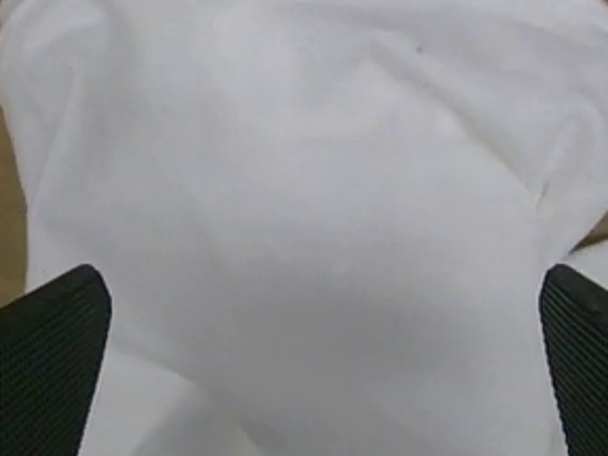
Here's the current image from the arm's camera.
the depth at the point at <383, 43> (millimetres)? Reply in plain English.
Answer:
About 217 millimetres.
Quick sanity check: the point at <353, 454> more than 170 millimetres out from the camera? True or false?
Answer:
True
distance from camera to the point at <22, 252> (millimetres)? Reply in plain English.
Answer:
It's about 268 millimetres away.
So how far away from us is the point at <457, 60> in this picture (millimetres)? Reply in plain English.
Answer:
Depth: 215 millimetres.
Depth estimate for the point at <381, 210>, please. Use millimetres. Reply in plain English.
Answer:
The depth is 211 millimetres.
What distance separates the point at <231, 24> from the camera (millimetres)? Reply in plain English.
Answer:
Maybe 222 millimetres.
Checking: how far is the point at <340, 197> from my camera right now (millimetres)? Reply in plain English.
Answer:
213 millimetres, roughly.
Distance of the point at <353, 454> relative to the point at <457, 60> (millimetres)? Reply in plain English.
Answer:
106 millimetres
